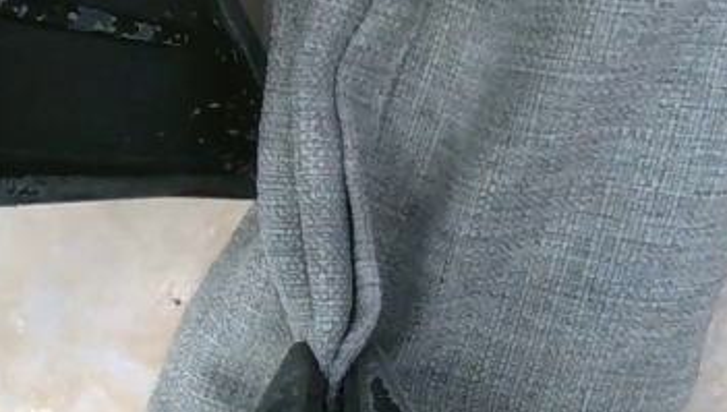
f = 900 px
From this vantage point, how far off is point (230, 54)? Somewhere near 14.0cm.
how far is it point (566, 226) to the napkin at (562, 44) About 2.8cm.
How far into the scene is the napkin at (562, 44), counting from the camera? Depth: 13.7cm.
